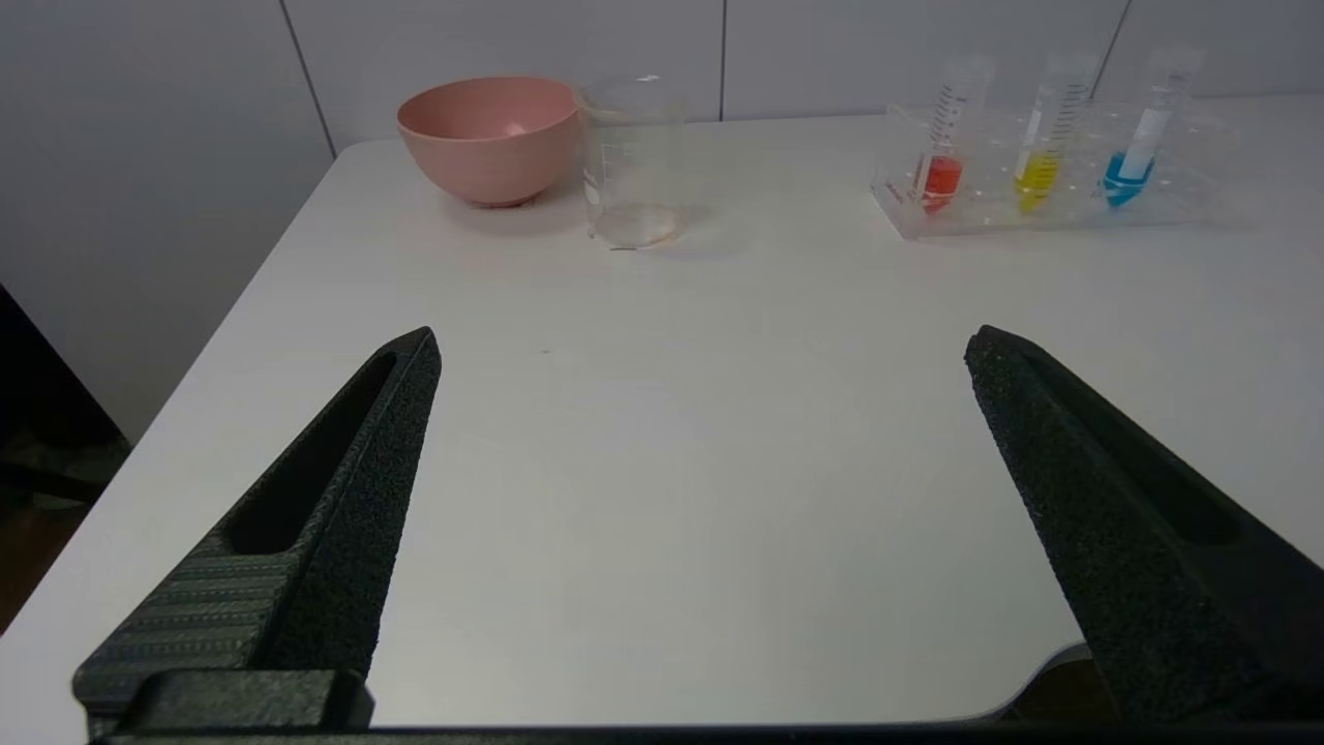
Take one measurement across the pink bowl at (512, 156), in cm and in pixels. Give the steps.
True size ≈ 12.9 cm
Edge pixels: (406, 145), (577, 139)
Size in the image = √((577 - 406)² + (145 - 139)²) = 171 px
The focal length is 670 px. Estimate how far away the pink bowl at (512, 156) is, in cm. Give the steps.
Depth = focal length · true size / size in the image = 670 · 12.9 / 171 = 50.5 cm
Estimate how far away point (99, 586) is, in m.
0.308
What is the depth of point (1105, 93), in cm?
69.8
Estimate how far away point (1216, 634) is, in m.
0.065
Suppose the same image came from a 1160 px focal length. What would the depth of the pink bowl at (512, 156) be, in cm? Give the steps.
Depth = focal length · true size / size in the image = 1160 · 12.9 / 171 = 87.5 cm
